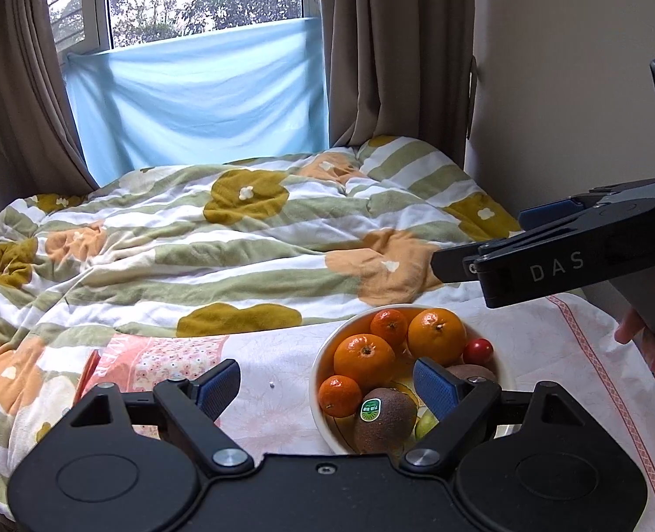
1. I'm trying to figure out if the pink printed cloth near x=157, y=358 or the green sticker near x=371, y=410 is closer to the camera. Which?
the green sticker
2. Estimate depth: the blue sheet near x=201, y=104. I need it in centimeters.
around 122.5 cm
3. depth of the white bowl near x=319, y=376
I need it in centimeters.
around 28.8 cm
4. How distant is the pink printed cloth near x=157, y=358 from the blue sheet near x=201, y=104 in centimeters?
around 125.4 cm
